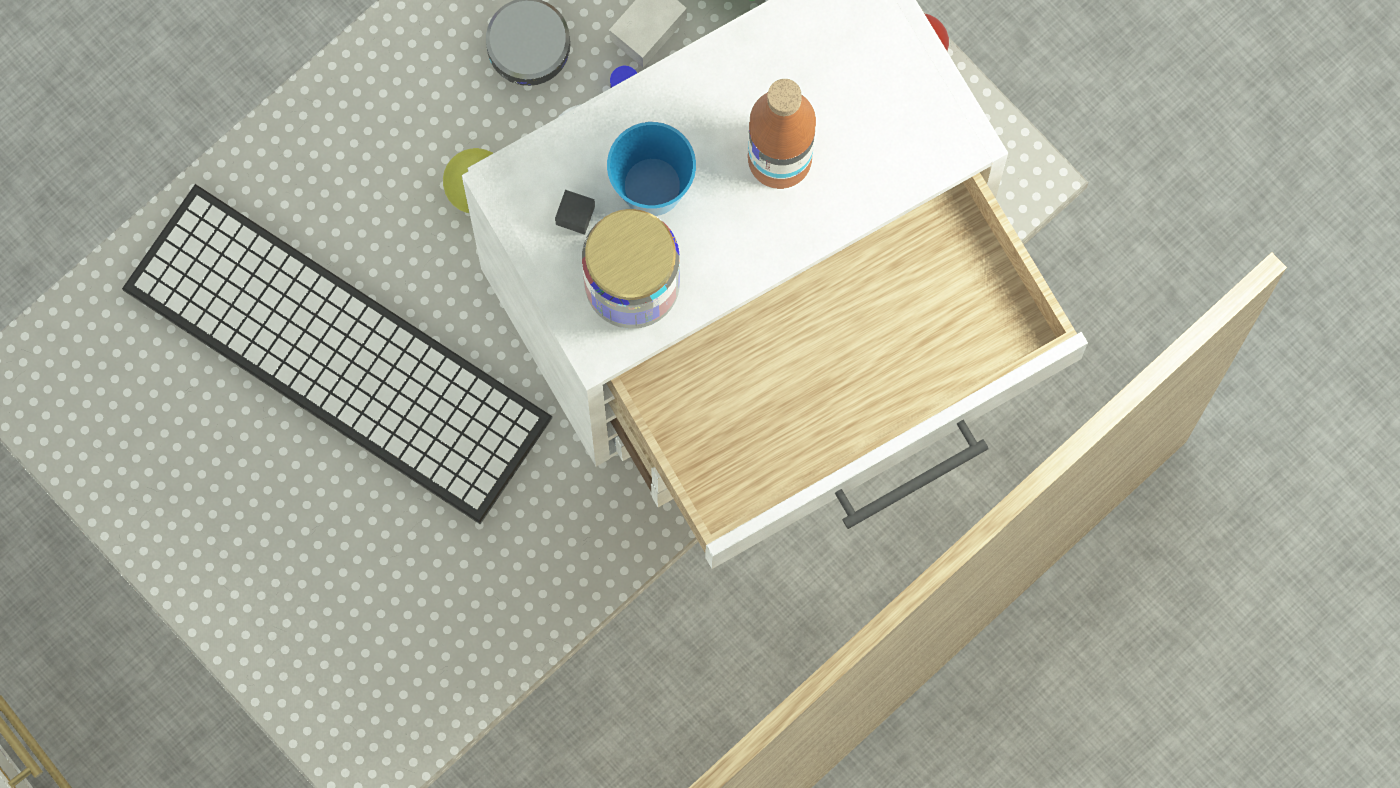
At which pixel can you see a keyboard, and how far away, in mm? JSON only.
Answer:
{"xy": [337, 353], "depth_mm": 4727}

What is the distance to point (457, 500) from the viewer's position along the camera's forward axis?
15.416ft

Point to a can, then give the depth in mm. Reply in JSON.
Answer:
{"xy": [528, 42], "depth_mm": 4766}

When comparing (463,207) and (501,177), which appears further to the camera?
(463,207)

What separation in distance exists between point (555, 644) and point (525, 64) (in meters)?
0.59

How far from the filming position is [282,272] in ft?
15.56

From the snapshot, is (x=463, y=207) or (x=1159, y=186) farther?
(x=1159, y=186)

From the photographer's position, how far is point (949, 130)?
437.0 cm

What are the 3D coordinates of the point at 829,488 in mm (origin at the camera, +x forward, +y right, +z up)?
(4325, 119, -87)

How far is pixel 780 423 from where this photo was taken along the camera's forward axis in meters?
4.41

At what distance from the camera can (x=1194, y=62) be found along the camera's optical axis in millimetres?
5431

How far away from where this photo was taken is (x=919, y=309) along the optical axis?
14.546 ft

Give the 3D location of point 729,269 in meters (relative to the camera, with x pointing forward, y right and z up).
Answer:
(4.345, 0.027, 0.115)

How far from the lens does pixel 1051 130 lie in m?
5.42

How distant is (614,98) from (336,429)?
542 millimetres

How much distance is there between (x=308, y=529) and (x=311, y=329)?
0.20 m

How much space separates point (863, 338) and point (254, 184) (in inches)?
28.14

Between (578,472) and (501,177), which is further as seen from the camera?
(578,472)

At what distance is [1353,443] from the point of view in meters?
5.35
